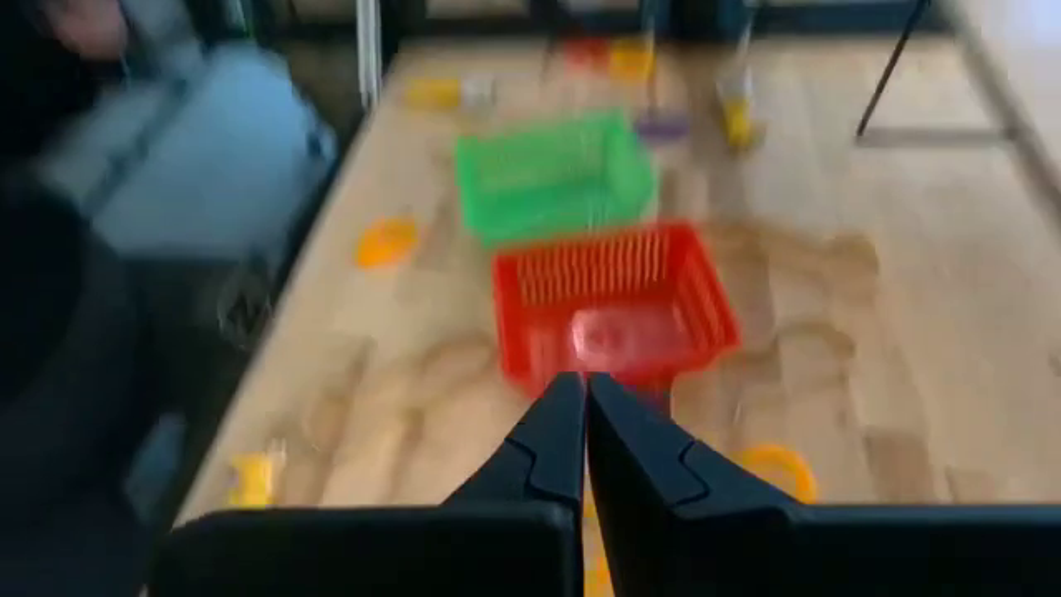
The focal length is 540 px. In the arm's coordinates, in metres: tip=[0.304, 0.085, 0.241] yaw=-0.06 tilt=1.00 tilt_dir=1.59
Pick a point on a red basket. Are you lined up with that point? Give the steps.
Red basket: at (609, 297)
Spot straight below the gripper: (614, 586)
Gap right in the picture ≈ 0.011 m
Gap up in the picture ≈ 0.203 m
Picture right, in the arm's axes = (cos(yaw), sin(yaw)) = (cos(-0.06), sin(-0.06)) = (0.998, -0.060)
Picture up, in the arm's axes = (-sin(yaw), cos(yaw)) = (0.060, 0.998)
Move = gap right × picture right + gap up × picture up = 0.011 × (0.998, -0.060) + 0.203 × (0.060, 0.998) = (0.023, 0.202) m
Target = tip + move = (0.304, 0.085) + (0.023, 0.202) = (0.327, 0.287) m
Distance to move = √(0.023² + 0.202²) = 0.203 m
Lined up (within 0.02 m)? 0.203 ≥ 0.02, so no
